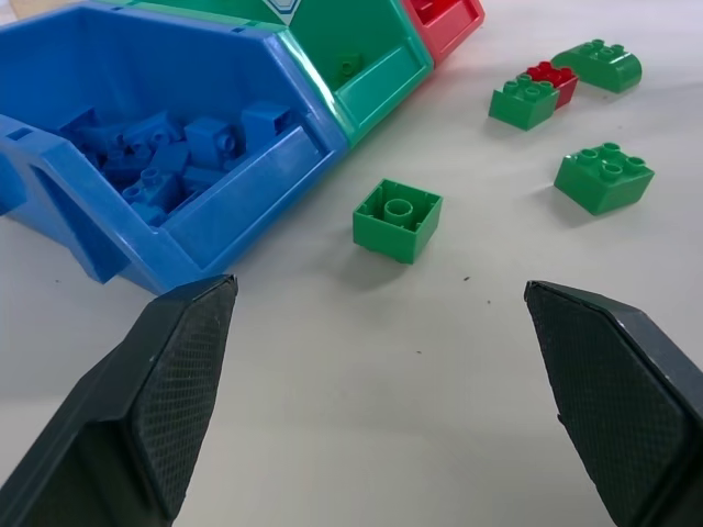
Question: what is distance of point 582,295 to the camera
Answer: 8.3 cm or so.

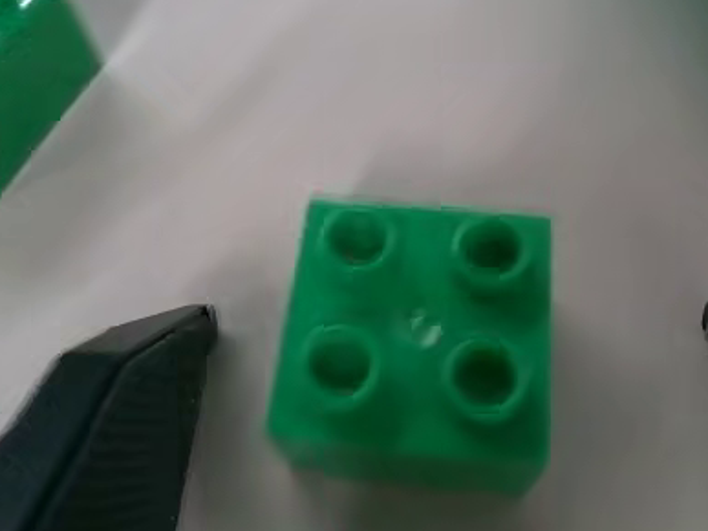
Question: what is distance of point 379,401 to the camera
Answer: 8.0 cm or so.

